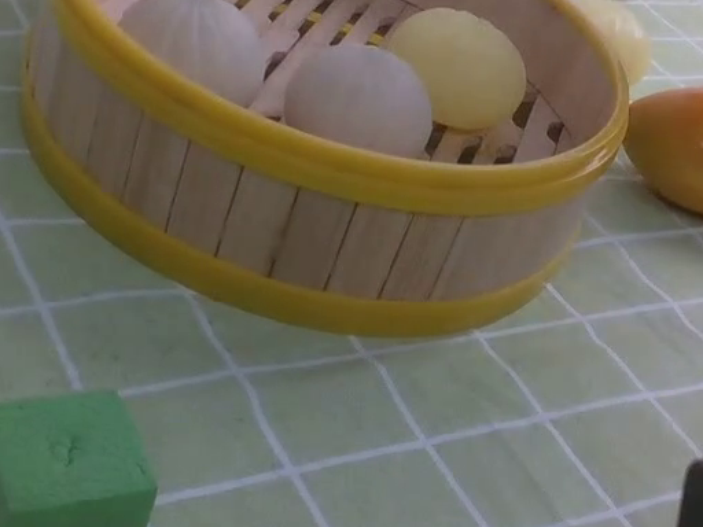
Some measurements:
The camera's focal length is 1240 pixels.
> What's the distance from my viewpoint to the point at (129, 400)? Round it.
I'd estimate 14 in.
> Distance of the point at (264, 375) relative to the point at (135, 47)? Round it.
Around 4 in, point to point.
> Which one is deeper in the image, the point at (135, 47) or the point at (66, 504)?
My answer is the point at (135, 47).
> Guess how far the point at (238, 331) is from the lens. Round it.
I'd say 15 in.
